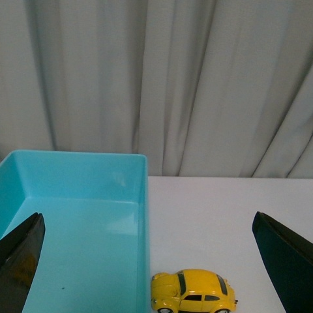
Query: how far is the yellow beetle toy seen at (193, 291) away from the gripper tips
Round it.
Result: 24 cm
